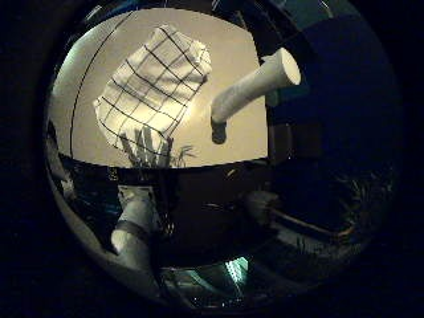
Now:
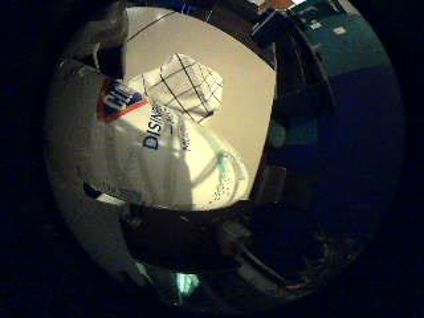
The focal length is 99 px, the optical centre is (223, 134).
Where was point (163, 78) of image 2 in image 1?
[151, 51]
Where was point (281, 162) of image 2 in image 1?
[282, 119]
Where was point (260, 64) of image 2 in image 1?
[233, 29]
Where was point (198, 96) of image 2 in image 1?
[189, 61]
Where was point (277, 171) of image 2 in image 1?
[282, 129]
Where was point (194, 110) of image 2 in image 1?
[189, 77]
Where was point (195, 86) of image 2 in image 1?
[184, 51]
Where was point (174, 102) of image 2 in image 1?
[167, 74]
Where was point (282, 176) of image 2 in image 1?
[288, 133]
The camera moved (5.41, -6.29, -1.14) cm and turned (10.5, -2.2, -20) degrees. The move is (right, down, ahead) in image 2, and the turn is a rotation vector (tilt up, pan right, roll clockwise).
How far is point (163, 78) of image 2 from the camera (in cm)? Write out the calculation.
In image 1: (151, 51)
Lens distortion: too large to triangulate
Estimated depth: about 18.9 cm
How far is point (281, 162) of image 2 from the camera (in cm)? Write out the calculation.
In image 1: (282, 119)
Lens distortion: too large to triangulate
Estimated depth: about 133.1 cm
